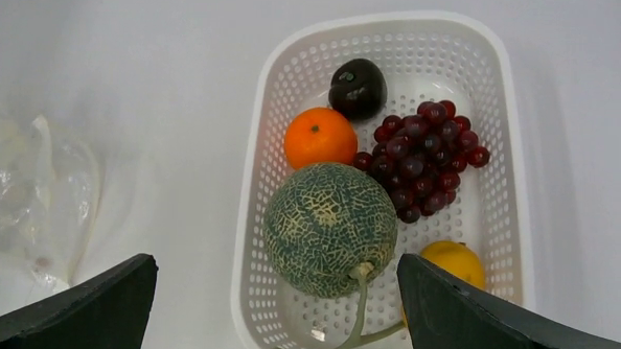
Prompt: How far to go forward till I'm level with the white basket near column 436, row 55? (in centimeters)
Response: Around 31.9 cm to go.

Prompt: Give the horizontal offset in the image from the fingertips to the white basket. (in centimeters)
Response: That's 16.4 cm right.

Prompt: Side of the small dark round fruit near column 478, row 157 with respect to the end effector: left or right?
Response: Looks like right.

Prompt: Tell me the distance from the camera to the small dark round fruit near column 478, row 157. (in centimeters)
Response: Close to 37.9 cm.

